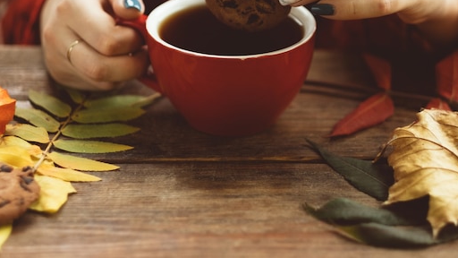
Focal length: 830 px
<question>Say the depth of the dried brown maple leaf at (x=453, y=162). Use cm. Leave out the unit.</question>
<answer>47.0</answer>
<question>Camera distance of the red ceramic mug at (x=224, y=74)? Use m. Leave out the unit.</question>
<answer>0.495</answer>
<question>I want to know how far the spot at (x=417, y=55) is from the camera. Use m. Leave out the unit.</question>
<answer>0.640</answer>
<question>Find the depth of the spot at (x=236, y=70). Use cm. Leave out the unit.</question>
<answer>49.3</answer>
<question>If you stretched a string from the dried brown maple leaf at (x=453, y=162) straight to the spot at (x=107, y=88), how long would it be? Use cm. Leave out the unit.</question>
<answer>23.9</answer>
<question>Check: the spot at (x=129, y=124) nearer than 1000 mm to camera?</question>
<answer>Yes.</answer>
